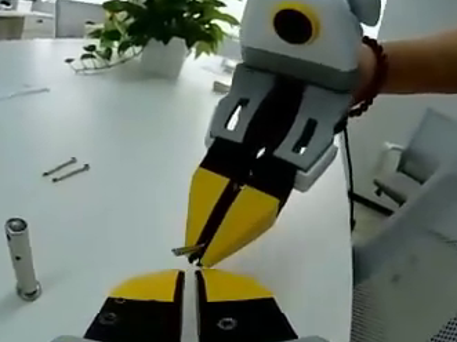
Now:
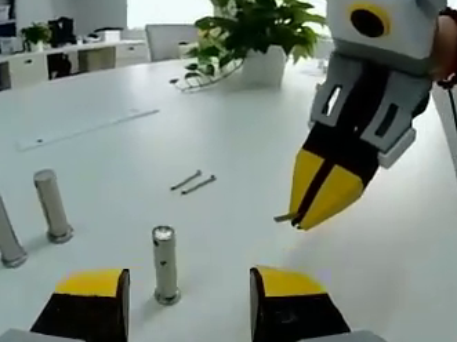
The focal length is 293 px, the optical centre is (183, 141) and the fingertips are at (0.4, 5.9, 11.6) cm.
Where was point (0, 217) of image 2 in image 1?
out of view
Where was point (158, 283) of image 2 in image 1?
[17, 277]
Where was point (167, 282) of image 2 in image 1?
[26, 277]
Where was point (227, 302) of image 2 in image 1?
[94, 302]
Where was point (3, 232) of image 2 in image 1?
out of view
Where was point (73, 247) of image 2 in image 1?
out of view
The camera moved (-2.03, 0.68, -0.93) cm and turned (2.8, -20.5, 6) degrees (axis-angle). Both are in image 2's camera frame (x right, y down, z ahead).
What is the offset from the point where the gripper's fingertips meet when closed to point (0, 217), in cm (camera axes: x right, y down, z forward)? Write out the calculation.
Match in image 1: out of view, so can't triangulate
Depth ≈ 18.7 cm
Right of the camera ≈ -14.0 cm
Down from the camera ≈ 5.8 cm
From the fingertips = (right, down, depth) - fingertips = (-14.0, 5.8, 18.7) - (0.4, 5.9, 11.6) = (-14.4, -0.1, 7.1) cm
If I closed now, would that point be between the fingertips? no
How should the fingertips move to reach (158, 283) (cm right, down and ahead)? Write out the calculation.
Match in image 1: (17, 277)
Lens distortion: too large to triangulate
Depth ≈ 17.8 cm
Right of the camera ≈ -1.7 cm
Down from the camera ≈ 9.4 cm
From the fingertips = (right, down, depth) - fingertips = (-1.7, 9.4, 17.8) - (0.4, 5.9, 11.6) = (-2.1, 3.5, 6.2) cm
If I closed now, would that point be between the fingertips? no
